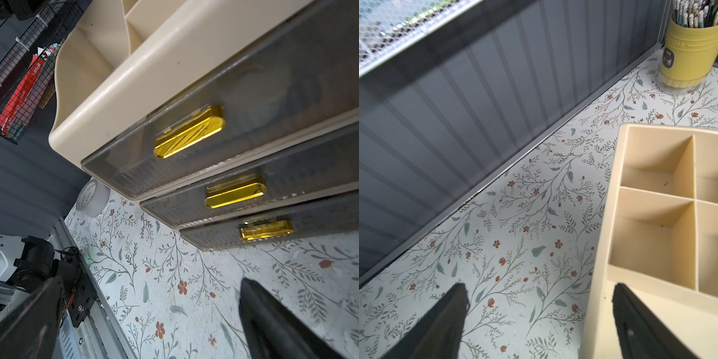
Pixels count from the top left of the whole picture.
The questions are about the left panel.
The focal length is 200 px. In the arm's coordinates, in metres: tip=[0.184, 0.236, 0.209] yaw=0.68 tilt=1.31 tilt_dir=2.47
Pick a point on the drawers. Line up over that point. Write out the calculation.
Drawers: pixel (279, 102)
Where the gripper would land: (276, 343)
Offset right in the picture ≈ 0.084 m
Offset up in the picture ≈ 0.076 m
Picture right, in the arm's axes = (cos(yaw), sin(yaw)) = (cos(0.68), sin(0.68)) = (0.778, 0.629)
Picture up, in the arm's axes = (-sin(yaw), cos(yaw)) = (-0.629, 0.778)
Move = offset right · picture right + offset up · picture up = 0.084 · (0.778, 0.629) + 0.076 · (-0.629, 0.778) = (0.018, 0.112) m
New position = tip + move = (0.184, 0.236) + (0.018, 0.112) = (0.202, 0.348) m
Length of the move = √(0.018² + 0.112²) = 0.113 m
Lined up to begin with (within 0.02 m)? 0.113 ≥ 0.02, so no
